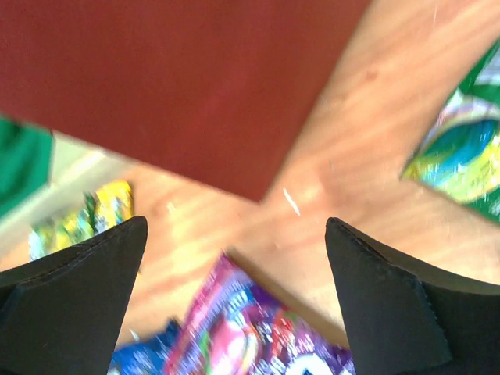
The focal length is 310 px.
> How far does the TCP still need to travel forward to reach the level of the green packet @ <455, 160>?
(1) 0.112 m
(2) 0.206 m
(3) 0.061 m
(4) 0.380 m
3
> gripper to the green packet @ <455, 160>: go left or go right?
(1) left
(2) right
2
> How far into the scene is the purple candy packet @ <238, 331>, counting from the camera?
(1) 0.453 m
(2) 0.265 m
2
